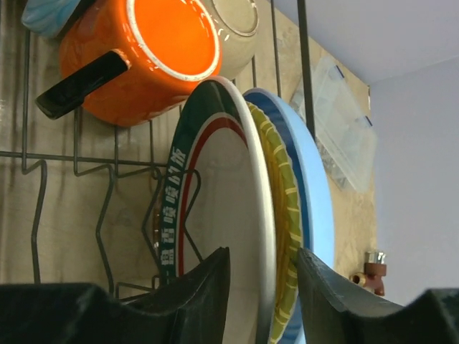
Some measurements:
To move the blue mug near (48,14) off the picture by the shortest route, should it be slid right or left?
Left
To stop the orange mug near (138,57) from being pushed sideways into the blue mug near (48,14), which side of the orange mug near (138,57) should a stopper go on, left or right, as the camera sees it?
Left
